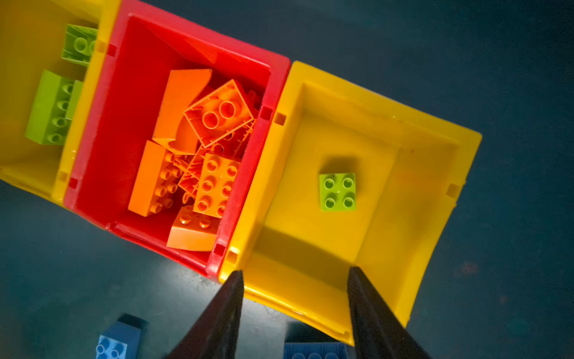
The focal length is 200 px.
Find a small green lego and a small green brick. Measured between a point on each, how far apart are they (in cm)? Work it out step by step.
Small green lego: at (80, 35), depth ≈ 19.0 cm
Small green brick: at (337, 190), depth ≈ 17.9 cm
Offset in the image plane ≈ 27.5 cm
Depth offset = 19.0 − 17.9 = 1.1 cm
Distance = √(offset in the image plane² + depth offset²) = √(27.5² + 1.1²) = 27.5 cm
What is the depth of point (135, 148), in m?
0.168
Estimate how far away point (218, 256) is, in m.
0.132
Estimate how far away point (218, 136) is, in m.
0.170
